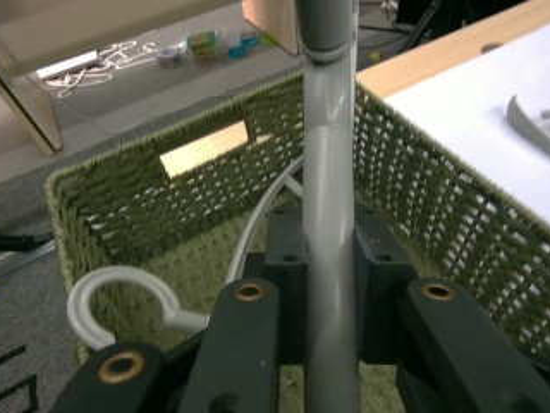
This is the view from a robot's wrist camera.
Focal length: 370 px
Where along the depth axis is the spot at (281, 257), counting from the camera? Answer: About 8.2 centimetres.
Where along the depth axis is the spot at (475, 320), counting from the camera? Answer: About 6.2 centimetres.
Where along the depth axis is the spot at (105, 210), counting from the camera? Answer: About 31.8 centimetres.
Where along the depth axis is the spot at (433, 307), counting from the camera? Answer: About 6.6 centimetres.
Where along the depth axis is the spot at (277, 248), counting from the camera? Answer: About 8.6 centimetres.
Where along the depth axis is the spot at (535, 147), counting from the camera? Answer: About 39.9 centimetres.
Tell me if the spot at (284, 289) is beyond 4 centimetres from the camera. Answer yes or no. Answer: Yes.
